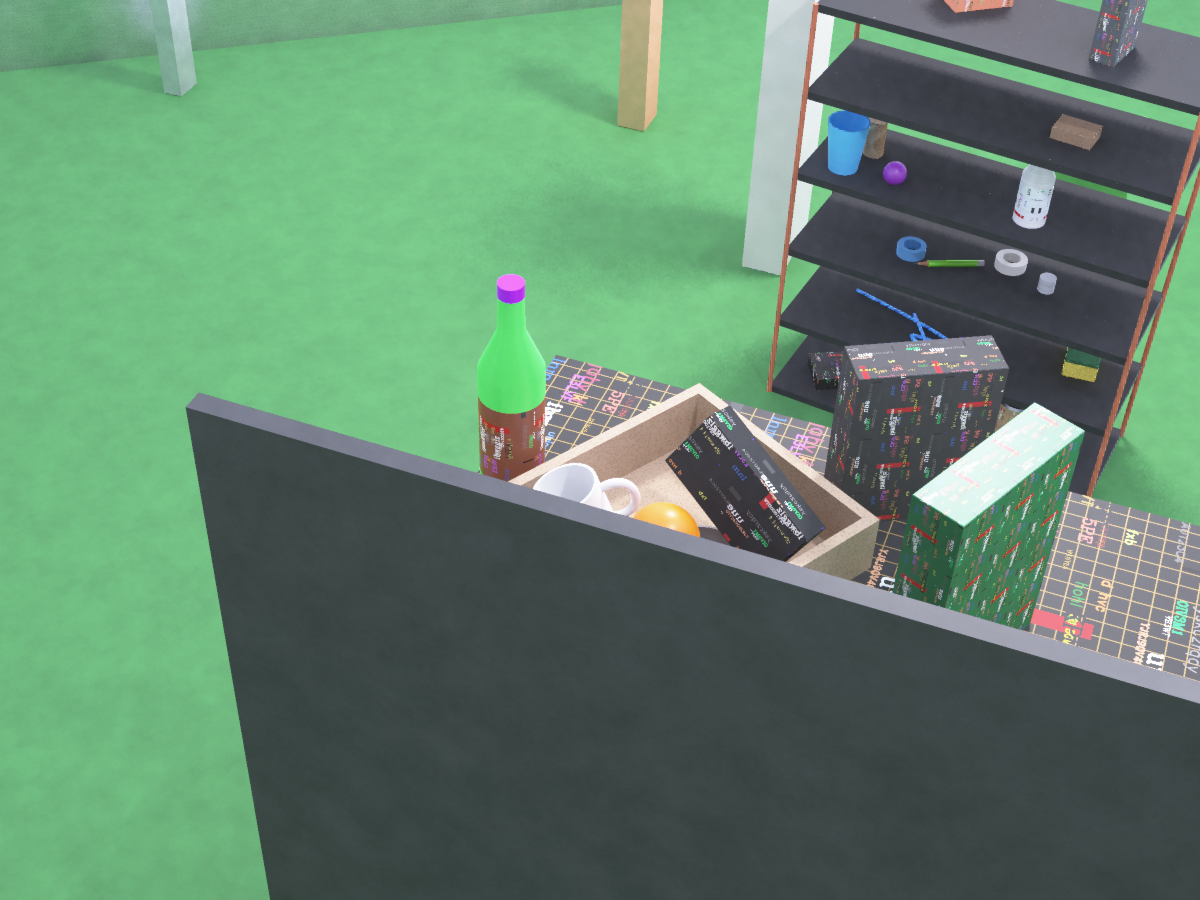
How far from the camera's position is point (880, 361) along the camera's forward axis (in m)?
1.875

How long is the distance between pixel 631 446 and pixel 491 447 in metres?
0.179

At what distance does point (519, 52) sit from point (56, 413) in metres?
1.627

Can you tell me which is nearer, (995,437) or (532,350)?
(995,437)

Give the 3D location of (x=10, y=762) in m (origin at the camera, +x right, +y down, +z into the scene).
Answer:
(-0.884, 0.469, 2.567)

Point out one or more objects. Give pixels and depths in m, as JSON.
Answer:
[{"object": "box", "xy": [910, 416], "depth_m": 1.898}]

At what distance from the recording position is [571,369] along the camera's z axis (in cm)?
219.9

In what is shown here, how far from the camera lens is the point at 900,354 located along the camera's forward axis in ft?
6.184

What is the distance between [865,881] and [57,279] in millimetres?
2552

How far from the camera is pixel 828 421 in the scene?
10.548ft

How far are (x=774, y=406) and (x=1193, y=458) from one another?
0.777m

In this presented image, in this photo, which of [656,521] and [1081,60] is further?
[1081,60]

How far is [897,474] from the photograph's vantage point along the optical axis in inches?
76.96

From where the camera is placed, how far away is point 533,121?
3.999 metres

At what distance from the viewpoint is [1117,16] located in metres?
2.568

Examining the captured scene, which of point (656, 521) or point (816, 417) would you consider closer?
point (656, 521)

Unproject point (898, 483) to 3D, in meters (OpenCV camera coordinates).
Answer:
(0.343, 0.038, 1.965)

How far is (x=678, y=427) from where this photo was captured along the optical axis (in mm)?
2063
